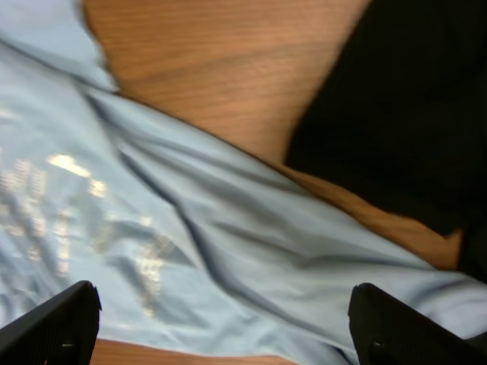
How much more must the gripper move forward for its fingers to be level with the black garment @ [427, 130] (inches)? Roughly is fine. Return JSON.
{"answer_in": 7}

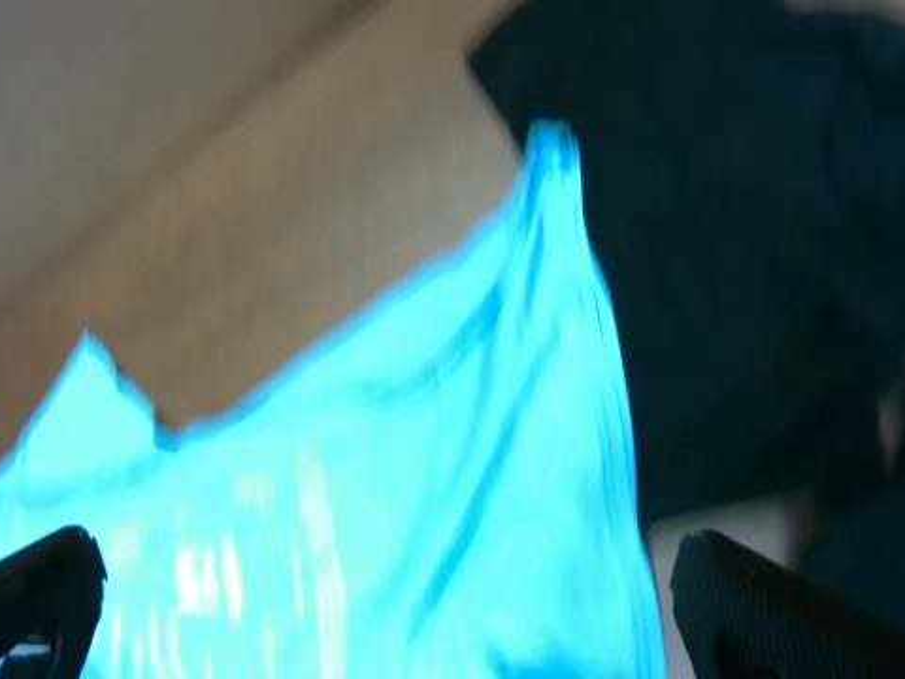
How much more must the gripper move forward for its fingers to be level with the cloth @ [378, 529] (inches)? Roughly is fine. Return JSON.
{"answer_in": 11}

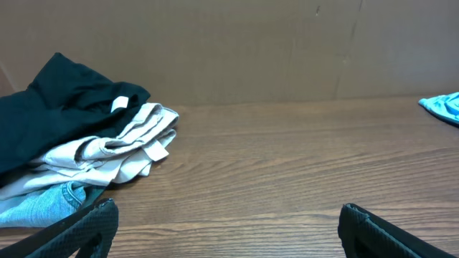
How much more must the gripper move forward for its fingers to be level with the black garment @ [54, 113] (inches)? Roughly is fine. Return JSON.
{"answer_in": 9}

